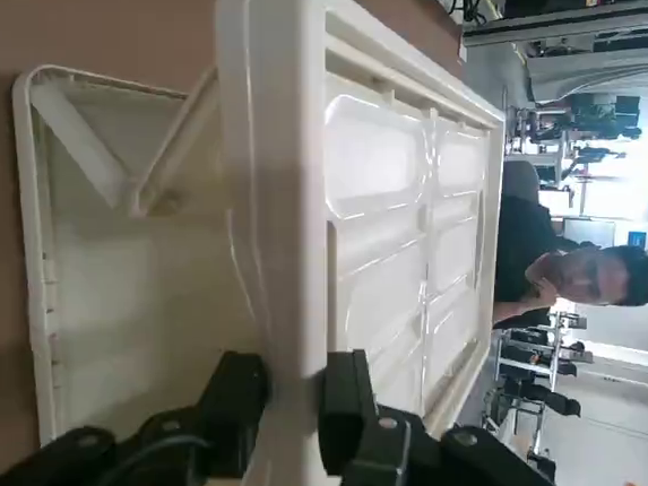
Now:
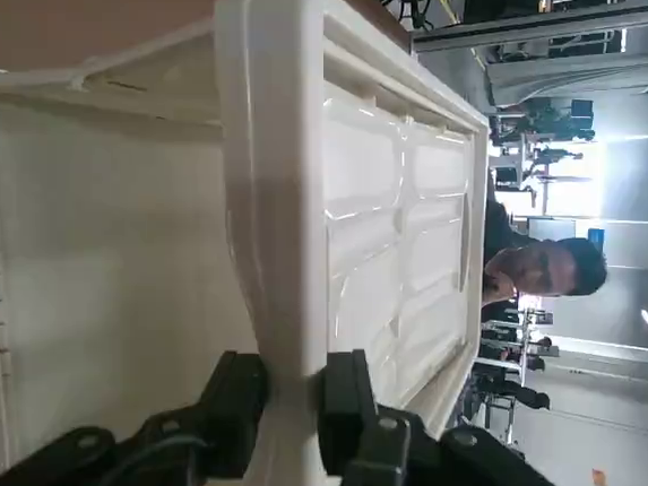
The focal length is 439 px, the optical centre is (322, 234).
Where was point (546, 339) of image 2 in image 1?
[579, 344]
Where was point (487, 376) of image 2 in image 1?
[515, 379]
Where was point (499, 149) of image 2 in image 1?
[536, 147]
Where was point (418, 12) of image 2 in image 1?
[472, 5]
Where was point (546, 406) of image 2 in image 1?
[577, 413]
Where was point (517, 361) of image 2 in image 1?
[547, 365]
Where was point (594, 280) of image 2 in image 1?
[647, 291]
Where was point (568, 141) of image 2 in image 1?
[612, 140]
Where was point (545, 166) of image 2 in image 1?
[585, 165]
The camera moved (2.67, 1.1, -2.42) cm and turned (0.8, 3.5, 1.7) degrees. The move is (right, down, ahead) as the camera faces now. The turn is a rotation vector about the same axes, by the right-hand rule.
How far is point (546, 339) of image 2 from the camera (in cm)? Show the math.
Same point in image 1: (579, 344)
Lens distortion: small
With the camera's turn undone = (579, 344) rotated by (-0.8, -3.5, -1.7) degrees = (548, 340)
Shift in x = 548 - 546 = 2 px, too small to triangulate
Depth ~ 662.4 cm
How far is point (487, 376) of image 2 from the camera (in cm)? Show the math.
Same point in image 1: (515, 379)
Lens distortion: small
With the camera's turn undone = (515, 379) rotated by (-0.8, -3.5, -1.7) degrees = (489, 377)
Shift in x = 489 - 487 = 2 px, too small to triangulate
Depth ~ 636.7 cm
